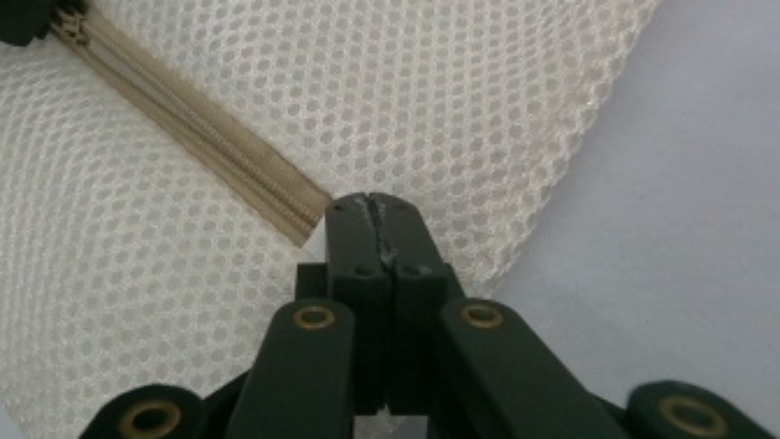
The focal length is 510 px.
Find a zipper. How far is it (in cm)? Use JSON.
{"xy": [230, 149], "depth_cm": 11.0}
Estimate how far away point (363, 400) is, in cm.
7.7
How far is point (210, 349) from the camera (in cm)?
9.2
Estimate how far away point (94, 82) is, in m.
0.128
